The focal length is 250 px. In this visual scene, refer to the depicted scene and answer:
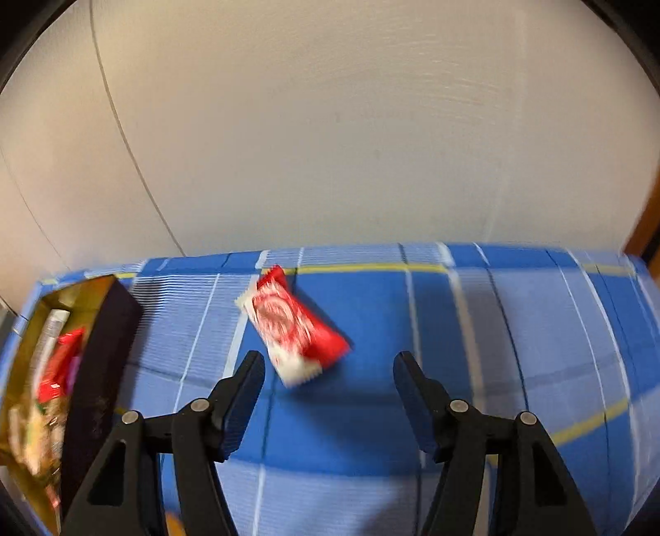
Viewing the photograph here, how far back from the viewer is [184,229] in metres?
0.270

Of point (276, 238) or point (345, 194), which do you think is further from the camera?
point (276, 238)

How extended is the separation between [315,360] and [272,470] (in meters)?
0.078

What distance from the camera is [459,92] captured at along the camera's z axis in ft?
0.462

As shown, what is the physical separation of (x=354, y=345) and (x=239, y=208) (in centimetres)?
18.4

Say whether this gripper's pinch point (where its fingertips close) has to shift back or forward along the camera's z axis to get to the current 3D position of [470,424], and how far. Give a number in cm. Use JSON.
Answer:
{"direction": "back", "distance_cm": 6.7}

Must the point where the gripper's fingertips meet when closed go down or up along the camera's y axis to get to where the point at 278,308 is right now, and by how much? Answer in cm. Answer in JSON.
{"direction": "up", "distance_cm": 2.1}

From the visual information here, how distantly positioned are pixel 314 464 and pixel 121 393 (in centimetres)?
18.2

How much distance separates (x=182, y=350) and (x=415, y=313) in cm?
18.9

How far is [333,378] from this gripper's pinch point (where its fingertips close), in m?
0.036

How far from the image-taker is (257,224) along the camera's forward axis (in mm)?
264

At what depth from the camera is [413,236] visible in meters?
0.263

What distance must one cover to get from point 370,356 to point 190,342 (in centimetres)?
14.5

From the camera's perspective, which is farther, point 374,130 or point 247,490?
point 374,130

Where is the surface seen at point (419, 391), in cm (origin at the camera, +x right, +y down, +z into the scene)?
(3.2, 3.7, 8.1)

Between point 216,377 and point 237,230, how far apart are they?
0.557ft

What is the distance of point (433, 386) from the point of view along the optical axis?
3.26 inches

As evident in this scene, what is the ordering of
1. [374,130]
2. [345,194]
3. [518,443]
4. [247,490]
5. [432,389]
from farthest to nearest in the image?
[345,194]
[374,130]
[247,490]
[432,389]
[518,443]

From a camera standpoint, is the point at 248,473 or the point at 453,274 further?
the point at 453,274

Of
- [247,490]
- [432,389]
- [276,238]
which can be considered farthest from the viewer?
[276,238]

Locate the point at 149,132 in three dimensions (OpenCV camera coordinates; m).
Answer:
(-0.179, -0.155, 0.171)

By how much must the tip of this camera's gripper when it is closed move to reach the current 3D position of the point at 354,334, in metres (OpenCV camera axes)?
(0.017, -0.003, 0.046)

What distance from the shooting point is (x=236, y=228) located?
0.881ft

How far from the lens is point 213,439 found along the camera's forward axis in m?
0.062

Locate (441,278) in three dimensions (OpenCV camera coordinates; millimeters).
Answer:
(94, -7, 195)

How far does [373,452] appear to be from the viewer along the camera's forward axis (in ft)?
0.403

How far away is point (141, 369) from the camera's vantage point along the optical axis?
0.565ft
